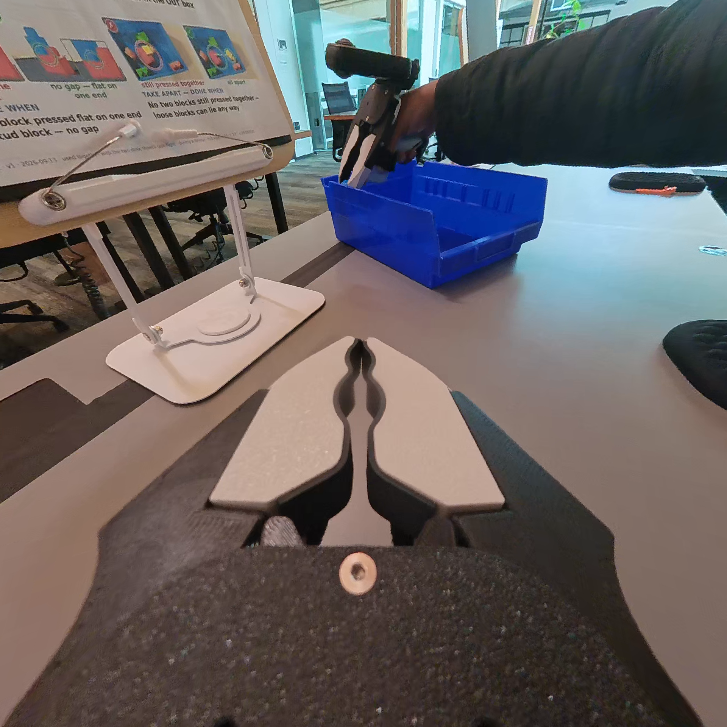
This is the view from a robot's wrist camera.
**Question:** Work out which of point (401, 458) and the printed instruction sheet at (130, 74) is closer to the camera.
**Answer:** Point (401, 458)

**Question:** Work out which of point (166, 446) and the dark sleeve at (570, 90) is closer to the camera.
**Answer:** Point (166, 446)

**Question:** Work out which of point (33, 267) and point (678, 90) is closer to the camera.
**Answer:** Point (678, 90)

